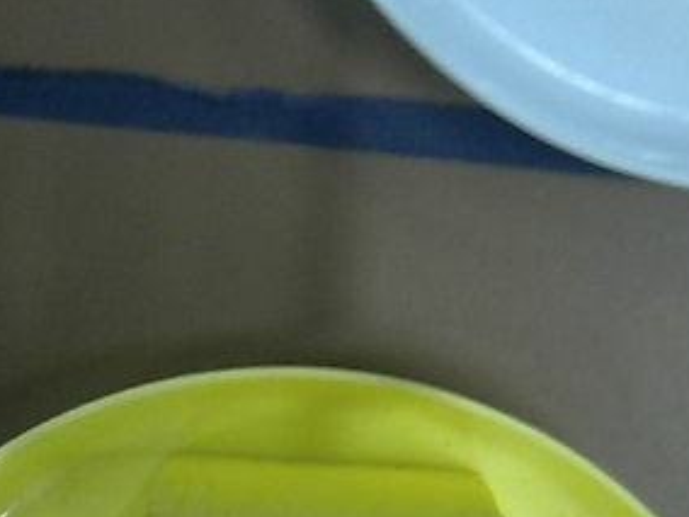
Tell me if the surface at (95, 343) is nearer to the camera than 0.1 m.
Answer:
no
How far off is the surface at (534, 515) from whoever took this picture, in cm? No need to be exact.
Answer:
23 cm
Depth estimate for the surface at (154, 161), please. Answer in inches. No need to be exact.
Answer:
9 in
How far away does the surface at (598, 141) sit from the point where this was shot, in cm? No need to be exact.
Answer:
21 cm
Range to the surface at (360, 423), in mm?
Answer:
221 mm
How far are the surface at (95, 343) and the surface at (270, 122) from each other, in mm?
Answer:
57 mm
